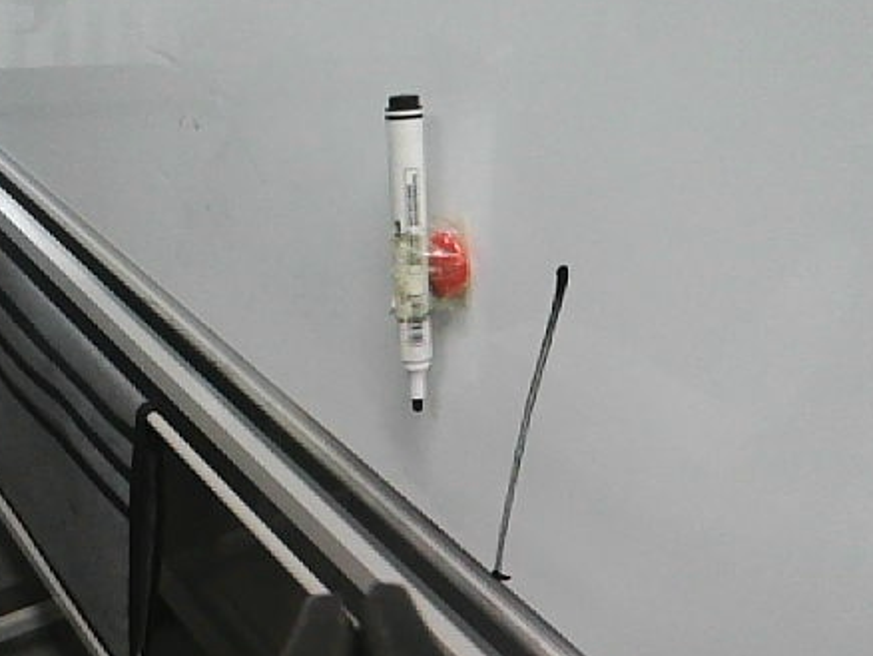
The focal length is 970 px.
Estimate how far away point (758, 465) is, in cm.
33.1
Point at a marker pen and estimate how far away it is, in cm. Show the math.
Location: (403, 114)
Edges: (404, 96), (415, 411)
Span in the image = √((415 - 404)² + (411 - 96)²) = 315 px
True span ≈ 13.8 cm
Distance = focal length × true span / span in the image = 970 × 13.8 / 315 = 42.5 cm
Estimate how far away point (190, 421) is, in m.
0.667
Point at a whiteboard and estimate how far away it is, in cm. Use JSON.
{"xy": [740, 130], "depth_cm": 31.0}
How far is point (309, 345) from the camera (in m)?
0.524
